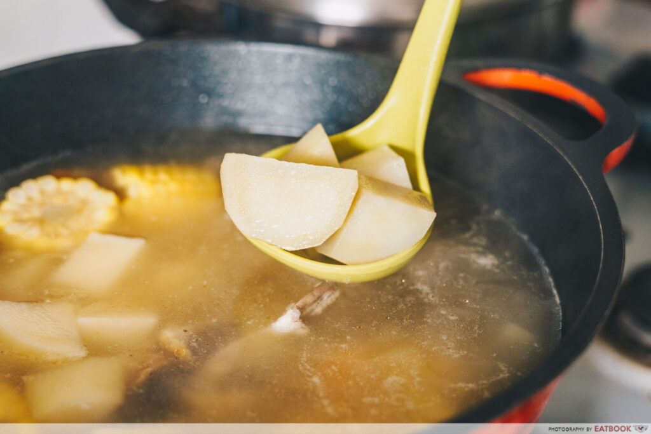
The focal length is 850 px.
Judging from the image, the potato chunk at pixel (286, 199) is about 5.3cm long.
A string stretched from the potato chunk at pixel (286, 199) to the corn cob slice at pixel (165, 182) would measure 10.0cm.
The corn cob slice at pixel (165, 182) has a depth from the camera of 42.3cm.
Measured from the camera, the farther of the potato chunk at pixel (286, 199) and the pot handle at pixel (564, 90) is the pot handle.
